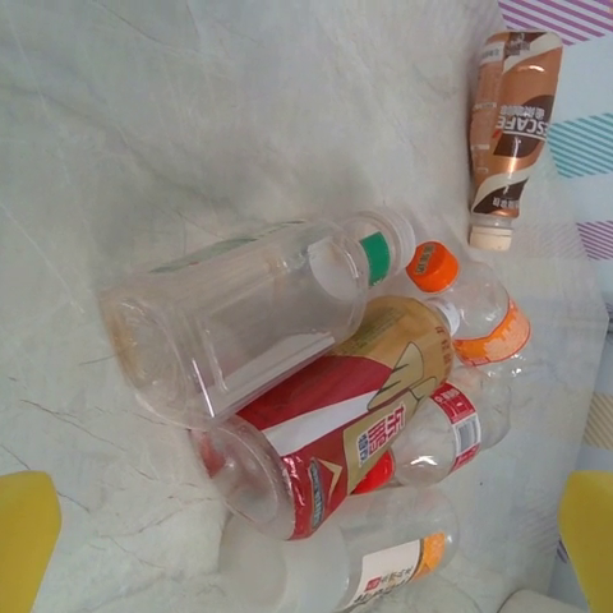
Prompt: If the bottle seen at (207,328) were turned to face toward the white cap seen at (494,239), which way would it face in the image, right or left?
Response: Right

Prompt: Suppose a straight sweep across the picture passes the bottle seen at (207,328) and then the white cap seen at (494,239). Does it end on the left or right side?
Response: Right

